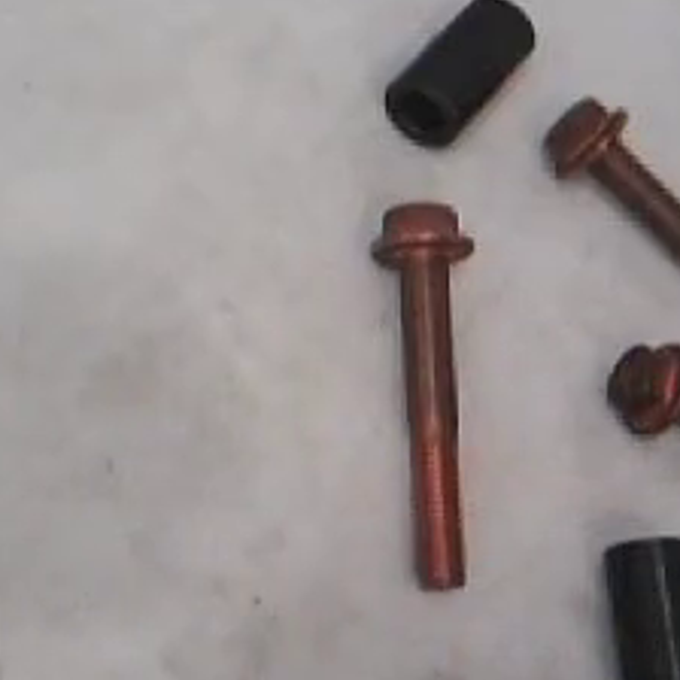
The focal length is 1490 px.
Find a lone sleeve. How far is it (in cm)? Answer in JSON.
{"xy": [456, 71], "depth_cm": 30.7}
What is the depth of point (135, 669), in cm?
25.0
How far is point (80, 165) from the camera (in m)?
0.280
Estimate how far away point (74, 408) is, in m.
0.262
